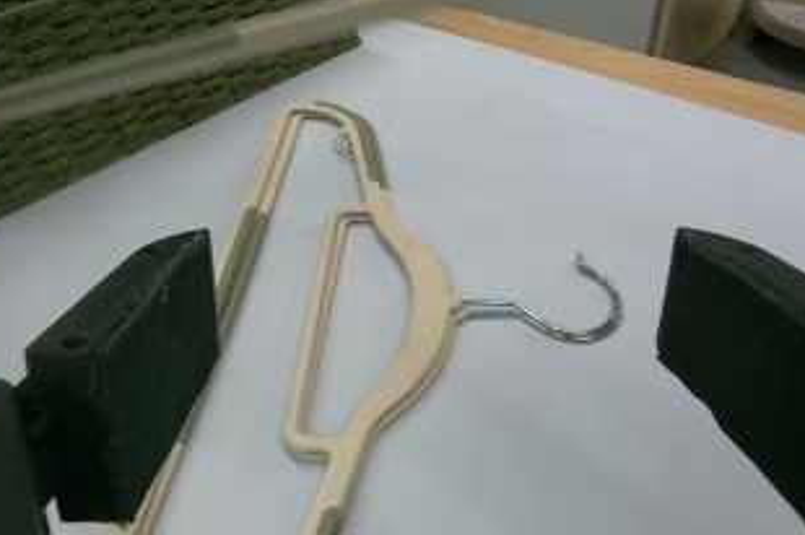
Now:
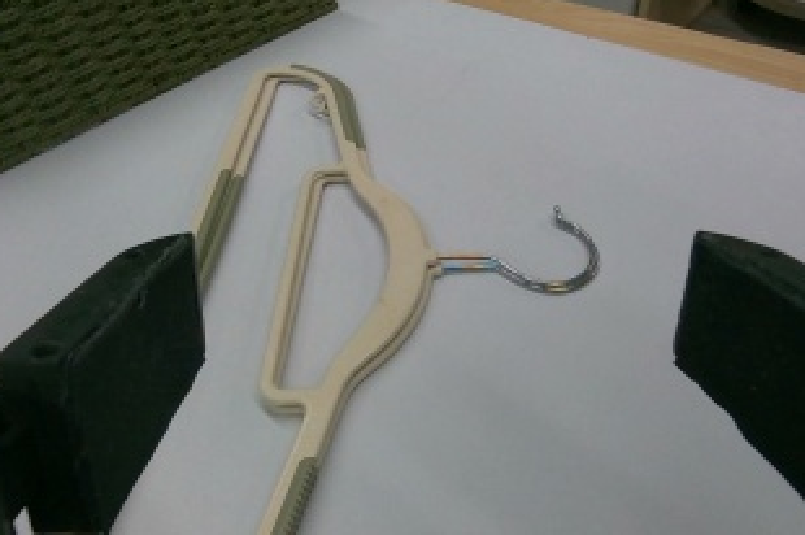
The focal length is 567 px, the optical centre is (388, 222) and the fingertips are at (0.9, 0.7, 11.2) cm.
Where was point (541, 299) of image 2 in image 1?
[566, 348]
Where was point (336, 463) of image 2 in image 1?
[361, 511]
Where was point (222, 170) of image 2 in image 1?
[247, 207]
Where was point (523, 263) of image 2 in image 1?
[546, 310]
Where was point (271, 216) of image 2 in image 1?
[295, 256]
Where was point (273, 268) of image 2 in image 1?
[298, 309]
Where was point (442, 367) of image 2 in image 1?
[467, 416]
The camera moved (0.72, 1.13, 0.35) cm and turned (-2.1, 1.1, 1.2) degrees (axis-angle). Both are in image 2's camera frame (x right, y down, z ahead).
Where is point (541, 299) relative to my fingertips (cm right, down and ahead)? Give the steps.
Match in image 1: (566, 348)
Lens distortion: small
Corrected for the turn = (566, 348) rotated by (2.1, -1.1, -1.2) degrees = (555, 322)
Disparity in y = 322 - 299 = 23 px
Pixels from centre = 322 - 222 = 100 px
Depth = (focal length * move down - pixels from centre * move ahead) / disparity = (567 * 1.13 - 100 * 0.35) / 23 = (640.71 - 35) / 23 = 605.71 / 23 = 26.3 cm
Right of the camera = (x - centre x) * depth / focal length = (541 - 388) * 26.3 / 567 = 7.1 cm
Down from the camera = (y - centre y) * depth / focal length = (299 - 222) * 26.3 / 567 = 3.6 cm
Offset = (right, down, depth) - fingertips = (7.1, 3.6, 26.3) - (0.9, 0.7, 11.2) = (6.2, 2.9, 15.1) cm
Would closing now pinch that exact spot? no
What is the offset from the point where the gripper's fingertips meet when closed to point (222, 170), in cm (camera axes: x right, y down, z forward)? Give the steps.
Match in image 1: (247, 207)
Lens distortion: small
Corrected for the turn = (247, 207) rotated by (2.1, -1.1, -1.2) degrees = (235, 189)
Disparity in y = 189 - 170 = 19 px
Pixels from centre = 189 - 222 = -33 px
Depth = (focal length * move down - pixels from centre * move ahead) / disparity = (567 * 1.13 - (-33) * 0.35) / 19 = (640.71 - (-11.55)) / 19 = 652.26 / 19 = 34.3 cm
Right of the camera = (x - centre x) * depth / focal length = (222 - 388) * 34.3 / 567 = -10.0 cm
Down from the camera = (y - centre y) * depth / focal length = (170 - 222) * 34.3 / 567 = -3.1 cm
Offset = (right, down, depth) - fingertips = (-10.0, -3.1, 34.3) - (0.9, 0.7, 11.2) = (-10.9, -3.8, 23.1) cm
Would closing now pinch that exact spot? no
